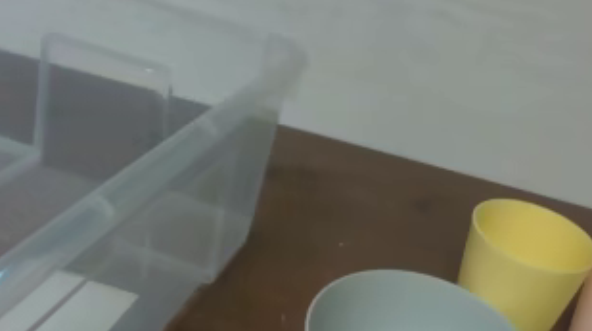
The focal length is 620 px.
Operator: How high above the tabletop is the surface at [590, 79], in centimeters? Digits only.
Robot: 11.9
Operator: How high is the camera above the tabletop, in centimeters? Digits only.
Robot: 24.5
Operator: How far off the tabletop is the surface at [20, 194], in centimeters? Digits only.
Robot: 0.0
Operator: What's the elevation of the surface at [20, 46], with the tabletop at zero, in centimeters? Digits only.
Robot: 8.5
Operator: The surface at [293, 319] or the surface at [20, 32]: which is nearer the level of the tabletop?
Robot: surface at [293, 319]
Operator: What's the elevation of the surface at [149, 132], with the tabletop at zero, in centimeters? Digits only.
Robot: 5.4
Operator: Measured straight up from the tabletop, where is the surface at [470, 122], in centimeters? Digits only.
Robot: 5.1
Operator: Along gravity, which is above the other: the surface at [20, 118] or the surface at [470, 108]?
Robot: surface at [470, 108]
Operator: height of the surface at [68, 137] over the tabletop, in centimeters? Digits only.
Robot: 3.1
